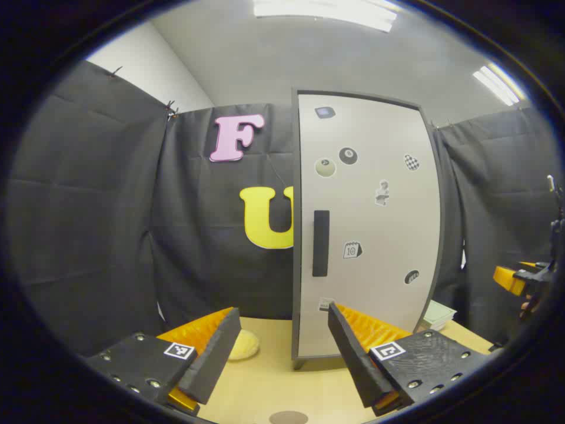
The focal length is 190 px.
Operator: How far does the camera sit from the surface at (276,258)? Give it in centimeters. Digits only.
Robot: 81.8
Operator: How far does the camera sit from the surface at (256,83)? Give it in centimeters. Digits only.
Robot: 192.6
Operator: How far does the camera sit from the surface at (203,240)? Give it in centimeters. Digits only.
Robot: 84.7
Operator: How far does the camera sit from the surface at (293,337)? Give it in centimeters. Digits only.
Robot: 37.1
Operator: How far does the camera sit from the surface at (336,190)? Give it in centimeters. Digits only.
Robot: 39.0
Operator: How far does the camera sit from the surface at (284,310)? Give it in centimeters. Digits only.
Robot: 79.0
